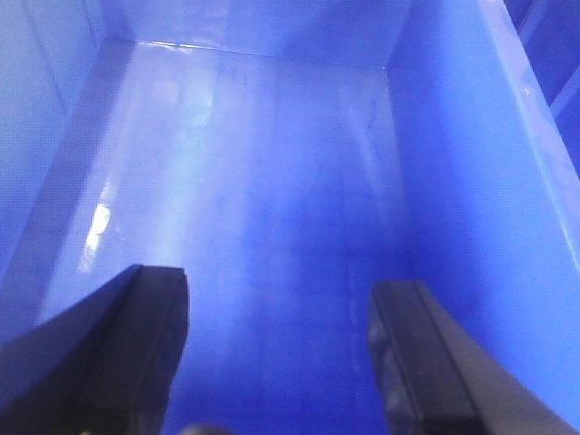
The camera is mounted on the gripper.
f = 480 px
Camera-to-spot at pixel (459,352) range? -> Approximately 0.088 meters.
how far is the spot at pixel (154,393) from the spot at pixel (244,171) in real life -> Approximately 0.351 meters.
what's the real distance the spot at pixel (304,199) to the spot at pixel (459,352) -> Approximately 0.335 meters.
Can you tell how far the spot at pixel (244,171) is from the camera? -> Approximately 0.428 meters.
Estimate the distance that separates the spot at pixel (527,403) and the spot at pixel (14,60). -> Approximately 0.366 meters.
